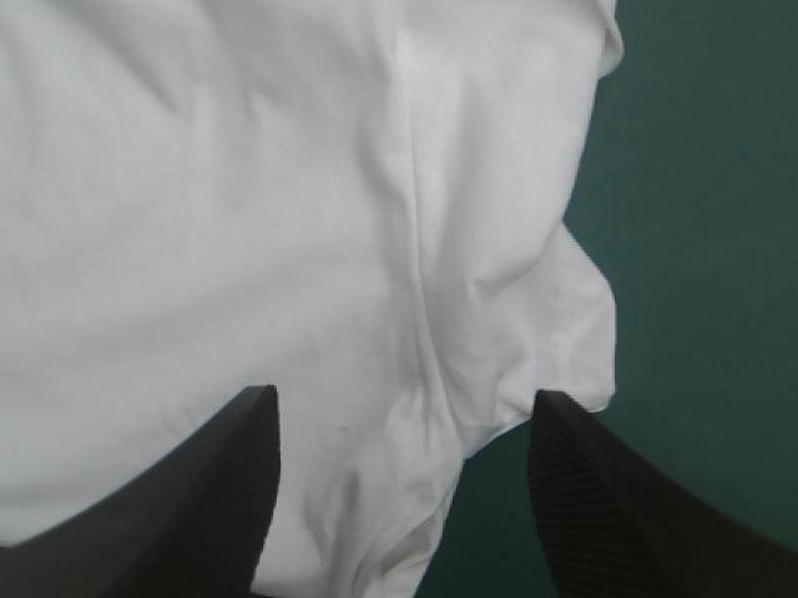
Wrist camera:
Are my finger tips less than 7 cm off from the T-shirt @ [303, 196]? no
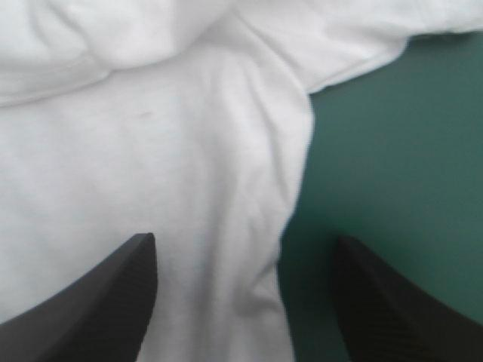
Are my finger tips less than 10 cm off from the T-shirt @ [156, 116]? yes
